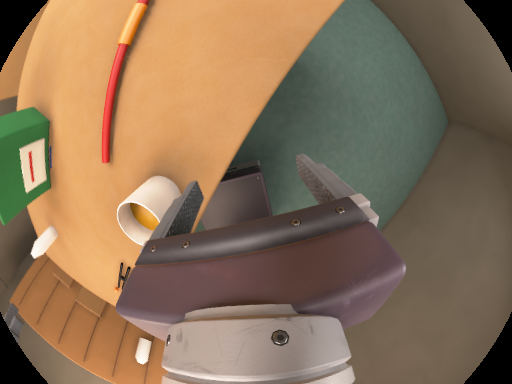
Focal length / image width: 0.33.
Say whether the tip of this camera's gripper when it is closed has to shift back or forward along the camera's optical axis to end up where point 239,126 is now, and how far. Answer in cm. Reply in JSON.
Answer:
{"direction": "forward", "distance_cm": 6.0}

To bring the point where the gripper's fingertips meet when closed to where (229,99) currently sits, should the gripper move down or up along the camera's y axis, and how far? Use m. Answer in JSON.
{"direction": "up", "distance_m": 0.120}

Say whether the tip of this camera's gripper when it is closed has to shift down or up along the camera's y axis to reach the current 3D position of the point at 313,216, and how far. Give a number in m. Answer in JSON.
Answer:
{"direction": "down", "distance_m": 0.027}

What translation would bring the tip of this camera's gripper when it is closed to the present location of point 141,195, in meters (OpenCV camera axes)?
(-0.153, 0.021, 0.019)

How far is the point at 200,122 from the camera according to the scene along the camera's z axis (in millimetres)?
237

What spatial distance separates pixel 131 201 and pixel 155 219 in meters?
0.069

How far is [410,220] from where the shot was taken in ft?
3.669

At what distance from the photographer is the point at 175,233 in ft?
0.375

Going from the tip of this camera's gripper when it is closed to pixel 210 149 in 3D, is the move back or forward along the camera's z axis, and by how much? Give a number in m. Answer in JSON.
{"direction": "forward", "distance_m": 0.073}

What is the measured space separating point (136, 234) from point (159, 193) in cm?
8.7

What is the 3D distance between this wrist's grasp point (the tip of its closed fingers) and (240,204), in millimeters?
696

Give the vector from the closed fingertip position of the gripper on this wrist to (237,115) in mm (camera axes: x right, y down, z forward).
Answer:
(-18, -98, 51)

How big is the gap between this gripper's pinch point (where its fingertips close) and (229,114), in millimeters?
115

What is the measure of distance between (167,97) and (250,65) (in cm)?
13.5

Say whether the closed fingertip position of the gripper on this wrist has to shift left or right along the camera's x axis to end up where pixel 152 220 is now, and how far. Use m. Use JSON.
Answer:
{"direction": "left", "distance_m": 0.165}

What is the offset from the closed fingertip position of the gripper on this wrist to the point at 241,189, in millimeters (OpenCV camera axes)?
(-62, 4, 648)

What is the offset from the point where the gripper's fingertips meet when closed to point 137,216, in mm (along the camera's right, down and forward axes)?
(-195, 58, 58)

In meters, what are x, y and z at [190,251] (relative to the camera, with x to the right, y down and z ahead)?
(-0.028, 0.026, 0.067)

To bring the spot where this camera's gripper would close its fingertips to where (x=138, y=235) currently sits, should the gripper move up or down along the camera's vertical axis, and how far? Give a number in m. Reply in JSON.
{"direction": "down", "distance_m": 0.089}

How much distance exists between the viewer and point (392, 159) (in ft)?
3.448
